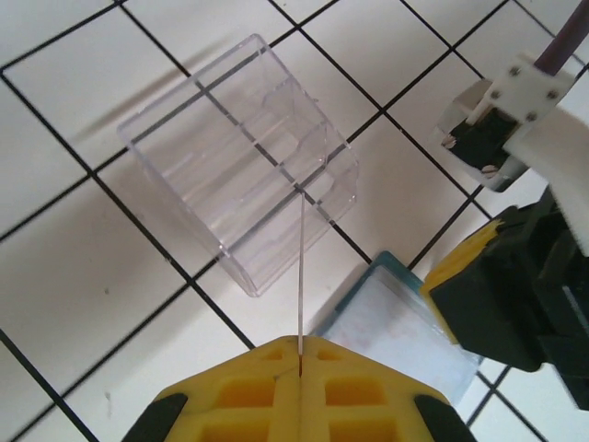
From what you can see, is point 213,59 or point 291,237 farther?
point 213,59

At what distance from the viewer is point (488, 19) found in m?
0.340

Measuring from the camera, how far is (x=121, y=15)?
277mm

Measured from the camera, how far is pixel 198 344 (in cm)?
23.1

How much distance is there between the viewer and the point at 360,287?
25.7 cm

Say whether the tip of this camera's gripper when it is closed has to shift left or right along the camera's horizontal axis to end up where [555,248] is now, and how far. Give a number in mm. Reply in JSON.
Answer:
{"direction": "right", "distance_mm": 98}

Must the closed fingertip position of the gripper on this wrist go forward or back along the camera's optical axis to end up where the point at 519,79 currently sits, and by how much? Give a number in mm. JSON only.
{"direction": "forward", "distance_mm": 24}

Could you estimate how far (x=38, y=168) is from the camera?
0.787 feet

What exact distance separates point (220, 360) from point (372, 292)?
0.112 m

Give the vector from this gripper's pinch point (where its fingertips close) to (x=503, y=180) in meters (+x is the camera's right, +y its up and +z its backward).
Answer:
(0.084, 0.051, -0.053)

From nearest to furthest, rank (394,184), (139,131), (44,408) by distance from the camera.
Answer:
(44,408), (139,131), (394,184)

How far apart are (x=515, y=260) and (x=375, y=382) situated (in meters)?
0.116

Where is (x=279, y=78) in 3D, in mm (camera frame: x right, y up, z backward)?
(-11, 114, -286)

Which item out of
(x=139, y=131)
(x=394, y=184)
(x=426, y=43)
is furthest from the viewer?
(x=426, y=43)

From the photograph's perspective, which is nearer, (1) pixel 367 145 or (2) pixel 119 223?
(2) pixel 119 223

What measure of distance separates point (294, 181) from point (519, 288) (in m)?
0.157

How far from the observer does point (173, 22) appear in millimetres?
283

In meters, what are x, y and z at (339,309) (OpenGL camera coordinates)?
(0.032, -0.060, -0.251)

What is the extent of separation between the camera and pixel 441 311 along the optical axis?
0.622 feet

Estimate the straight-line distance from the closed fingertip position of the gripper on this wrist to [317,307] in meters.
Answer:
0.158

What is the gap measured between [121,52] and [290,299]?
0.722ft

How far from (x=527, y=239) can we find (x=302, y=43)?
0.765 feet

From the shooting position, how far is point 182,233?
0.806 feet

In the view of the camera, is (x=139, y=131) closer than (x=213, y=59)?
Yes

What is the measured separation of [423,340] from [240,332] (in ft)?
0.419

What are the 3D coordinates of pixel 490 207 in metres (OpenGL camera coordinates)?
(0.159, 0.013, -0.291)

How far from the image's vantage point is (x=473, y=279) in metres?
0.164
